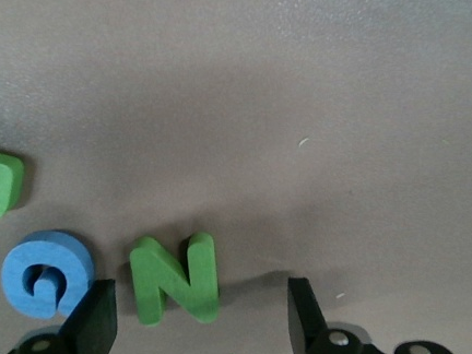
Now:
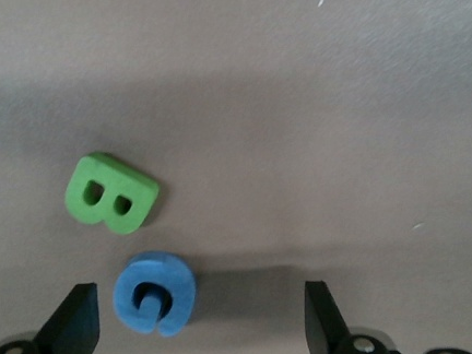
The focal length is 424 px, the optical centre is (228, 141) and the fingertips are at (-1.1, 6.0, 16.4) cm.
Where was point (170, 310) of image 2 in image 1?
[66, 289]
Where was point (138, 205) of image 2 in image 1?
out of view
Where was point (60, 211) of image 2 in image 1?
out of view
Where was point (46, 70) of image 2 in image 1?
out of view
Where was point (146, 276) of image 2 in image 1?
[31, 259]
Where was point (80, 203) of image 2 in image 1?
out of view
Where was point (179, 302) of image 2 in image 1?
[72, 277]
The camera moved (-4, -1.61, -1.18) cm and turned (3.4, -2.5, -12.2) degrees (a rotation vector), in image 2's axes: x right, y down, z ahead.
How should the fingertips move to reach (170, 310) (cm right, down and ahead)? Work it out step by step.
Match in image 1: (66, 289)
Lens distortion: small
Without the rotation = (66, 289) rotated by (-3.4, 2.5, 12.2) degrees = (54, 279)
Disparity in x = 54 - 170 = -116 px
Pixels from centre = 54 - 228 = -174 px
Depth = (focal length * move right - pixels from centre * move ahead) / disparity = (424 * (-4) - (-174) * (-1.18)) / (-116) = (-1696 - 205.32) / (-116) = -1901.32 / (-116) = 16.4 cm
Right of the camera = (x - centre x) * depth / focal length = (170 - 228) * 16.4 / 424 = -2.2 cm
Down from the camera = (y - centre y) * depth / focal length = (310 - 141) * 16.4 / 424 = 6.5 cm
Offset = (right, down, depth) - fingertips = (-2.2, 6.5, 16.4) - (-1.1, 6.0, 16.4) = (-1.1, 0.5, 0.0) cm
Between the fingers? yes
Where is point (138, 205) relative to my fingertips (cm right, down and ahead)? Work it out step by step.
Match in image 1: out of view, so can't triangulate
Estimated depth ~ 15.6 cm
Right of the camera = (x - centre x) * depth / focal length = (138 - 228) * 15.6 / 424 = -3.3 cm
Down from the camera = (y - centre y) * depth / focal length = (205 - 141) * 15.6 / 424 = 2.4 cm
Offset = (right, down, depth) - fingertips = (-3.3, 2.4, 15.6) - (-1.1, 6.0, 16.4) = (-2.2, -3.6, -0.8) cm
Between the fingers? no
